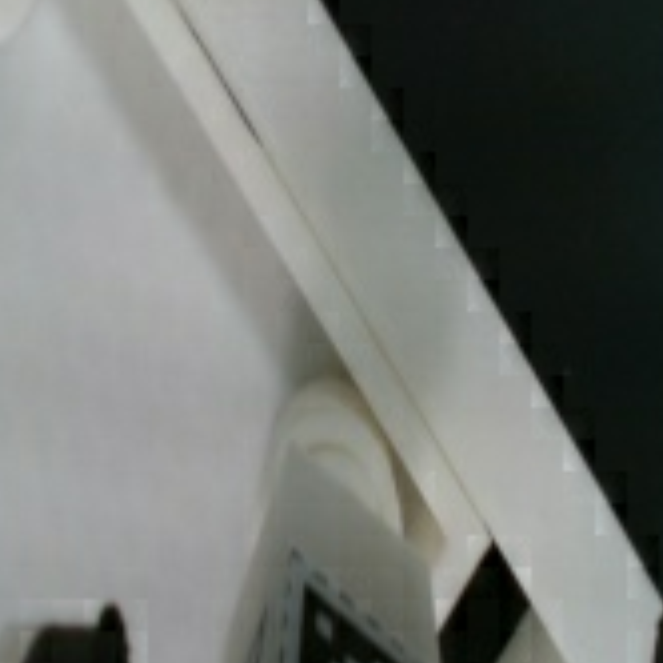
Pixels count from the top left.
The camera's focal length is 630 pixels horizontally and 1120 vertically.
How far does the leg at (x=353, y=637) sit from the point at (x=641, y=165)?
The direct distance between the point at (x=641, y=165) and the leg at (x=353, y=637) works out to 0.108 metres.
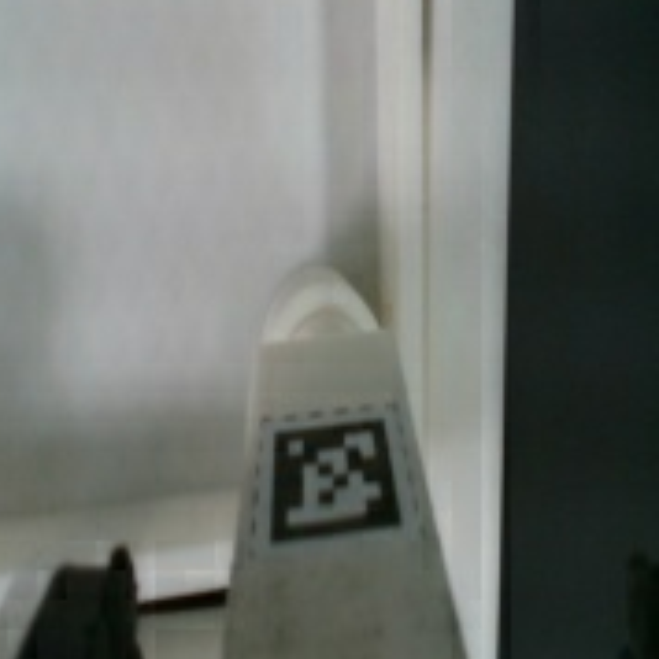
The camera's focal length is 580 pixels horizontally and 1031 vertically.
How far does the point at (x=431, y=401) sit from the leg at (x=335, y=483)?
The direct distance between the leg at (x=335, y=483) and the point at (x=431, y=401) works out to 0.058 metres.
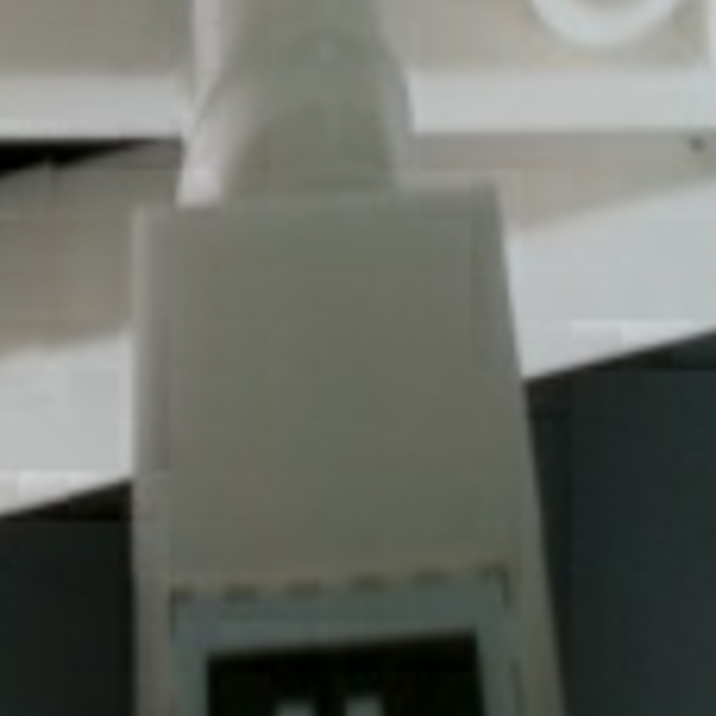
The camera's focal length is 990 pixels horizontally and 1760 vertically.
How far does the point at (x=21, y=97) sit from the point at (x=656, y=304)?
The direct distance between the point at (x=656, y=304) and the point at (x=21, y=97) works out to 0.111 metres.
